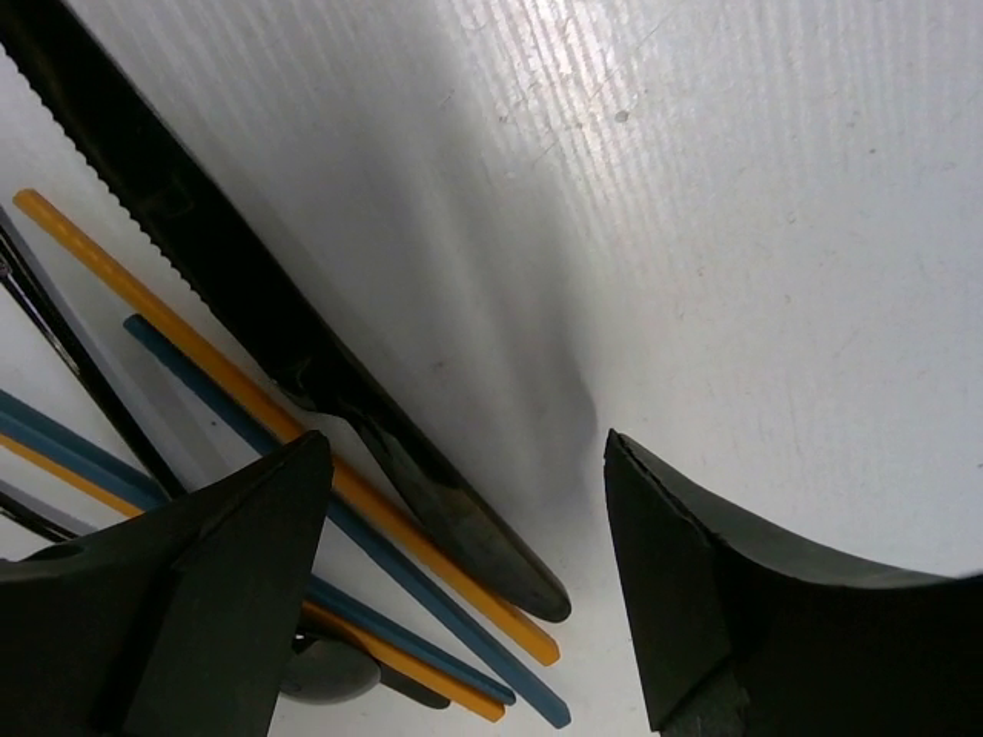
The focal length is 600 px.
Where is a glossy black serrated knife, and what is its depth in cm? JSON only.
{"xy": [158, 183], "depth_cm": 12.1}
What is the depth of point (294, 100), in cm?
11.8
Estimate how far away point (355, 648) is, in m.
0.183
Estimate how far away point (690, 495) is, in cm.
10.2
